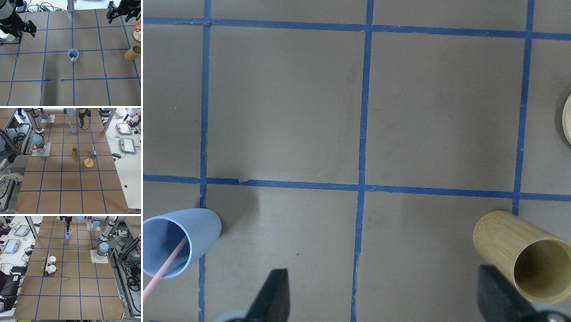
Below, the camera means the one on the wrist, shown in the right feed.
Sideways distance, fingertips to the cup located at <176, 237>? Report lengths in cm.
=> left: 28.4 centimeters
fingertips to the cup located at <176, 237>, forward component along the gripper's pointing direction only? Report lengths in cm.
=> 29.3 centimeters
